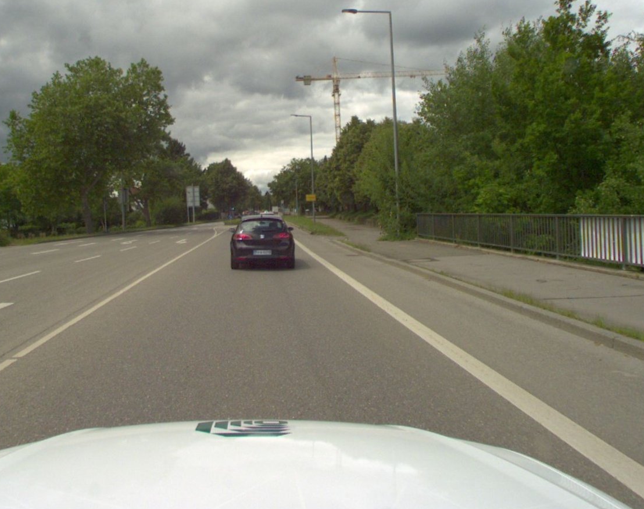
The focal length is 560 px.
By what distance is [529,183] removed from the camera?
699 inches

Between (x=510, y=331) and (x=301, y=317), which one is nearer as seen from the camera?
(x=510, y=331)

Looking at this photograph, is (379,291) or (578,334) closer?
(578,334)

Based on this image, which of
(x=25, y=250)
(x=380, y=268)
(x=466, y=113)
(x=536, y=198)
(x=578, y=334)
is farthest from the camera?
(x=25, y=250)

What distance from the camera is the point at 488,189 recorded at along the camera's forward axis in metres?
18.2

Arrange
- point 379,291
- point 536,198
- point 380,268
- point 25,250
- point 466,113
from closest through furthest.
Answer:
1. point 379,291
2. point 380,268
3. point 536,198
4. point 466,113
5. point 25,250

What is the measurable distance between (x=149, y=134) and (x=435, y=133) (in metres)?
30.5

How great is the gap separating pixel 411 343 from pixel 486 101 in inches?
654

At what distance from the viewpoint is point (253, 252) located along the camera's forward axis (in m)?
14.0

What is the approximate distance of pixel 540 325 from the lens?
7667 millimetres

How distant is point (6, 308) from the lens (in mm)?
9053

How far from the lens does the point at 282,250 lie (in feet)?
46.7

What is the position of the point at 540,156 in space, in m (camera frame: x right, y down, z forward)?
(5.95, -2.79, 16.81)

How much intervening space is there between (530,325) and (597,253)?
5.27m

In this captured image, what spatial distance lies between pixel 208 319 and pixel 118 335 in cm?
142

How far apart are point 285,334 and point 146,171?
56.0 meters

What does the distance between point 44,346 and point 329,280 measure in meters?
7.15

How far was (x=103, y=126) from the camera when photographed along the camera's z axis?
40178 millimetres

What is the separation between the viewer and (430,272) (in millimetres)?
12725

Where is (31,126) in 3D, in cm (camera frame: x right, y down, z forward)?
(-2125, -912, 3783)

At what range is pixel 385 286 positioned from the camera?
11529 mm

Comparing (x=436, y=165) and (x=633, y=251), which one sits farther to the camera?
(x=436, y=165)

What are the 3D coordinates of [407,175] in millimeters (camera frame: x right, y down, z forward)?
(3240, -3153, 23109)
